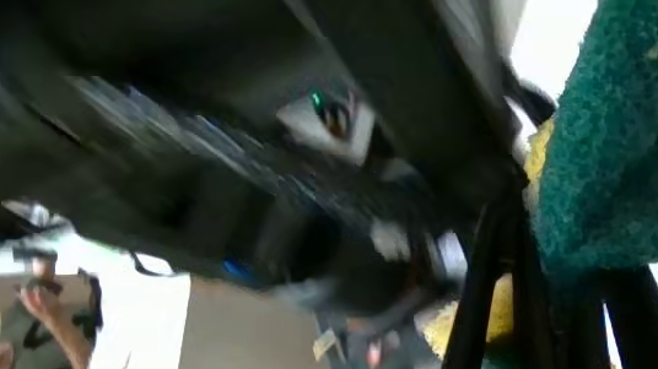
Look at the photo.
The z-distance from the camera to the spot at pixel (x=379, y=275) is 51.4 cm.
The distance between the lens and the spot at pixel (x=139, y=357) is 168.9 cm.
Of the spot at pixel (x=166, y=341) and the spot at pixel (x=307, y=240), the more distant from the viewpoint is the spot at pixel (x=166, y=341).
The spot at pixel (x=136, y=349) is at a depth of 170.2 cm.
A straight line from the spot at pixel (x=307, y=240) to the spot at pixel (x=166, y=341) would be 114.3 cm long.
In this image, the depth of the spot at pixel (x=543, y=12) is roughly 42.1 cm.
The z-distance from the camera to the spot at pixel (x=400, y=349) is 54.6 cm.
